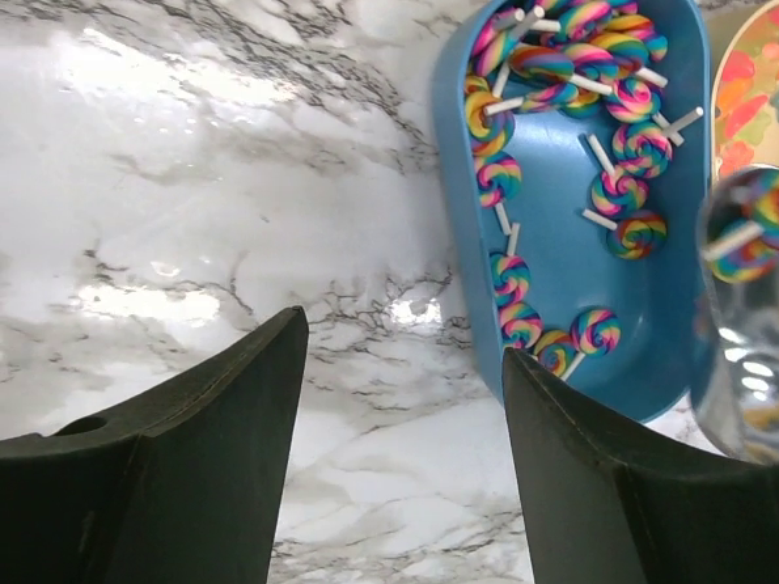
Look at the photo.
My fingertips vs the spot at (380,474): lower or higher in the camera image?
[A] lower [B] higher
B
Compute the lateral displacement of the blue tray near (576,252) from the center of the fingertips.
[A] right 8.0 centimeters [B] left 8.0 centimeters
A
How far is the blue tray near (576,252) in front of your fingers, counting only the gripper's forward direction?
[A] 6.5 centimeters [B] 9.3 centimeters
B
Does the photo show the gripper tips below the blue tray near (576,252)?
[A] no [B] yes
B
